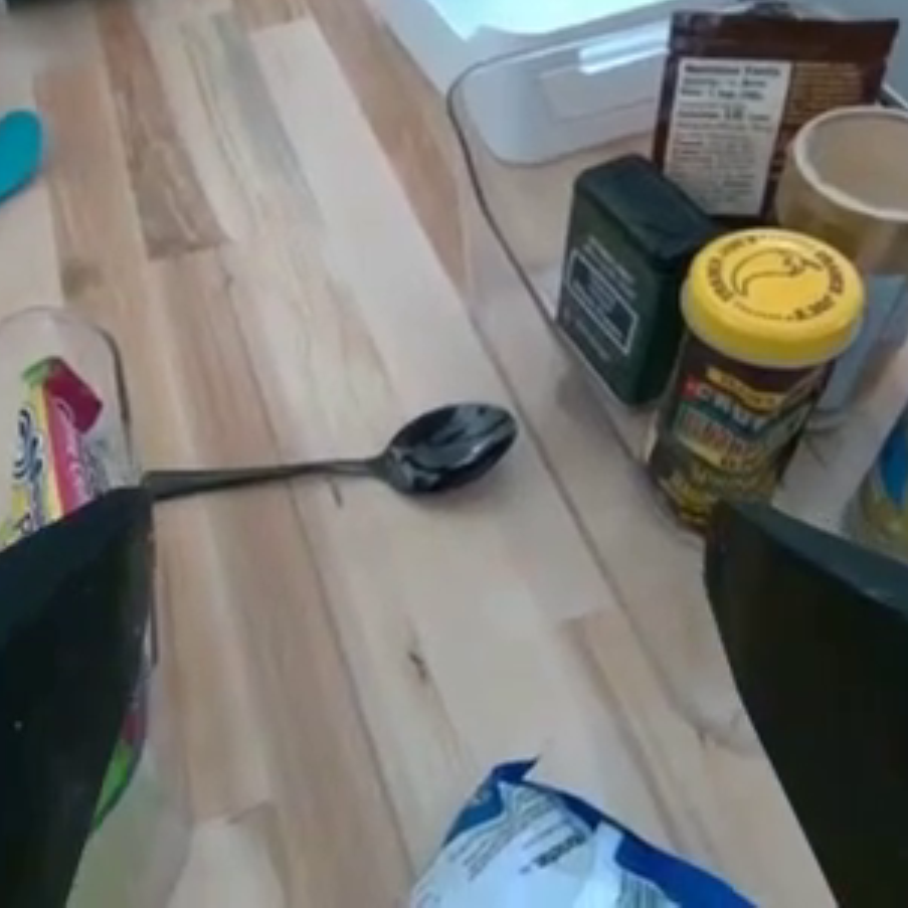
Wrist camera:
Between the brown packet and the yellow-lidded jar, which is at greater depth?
the brown packet
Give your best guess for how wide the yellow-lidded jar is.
43 millimeters
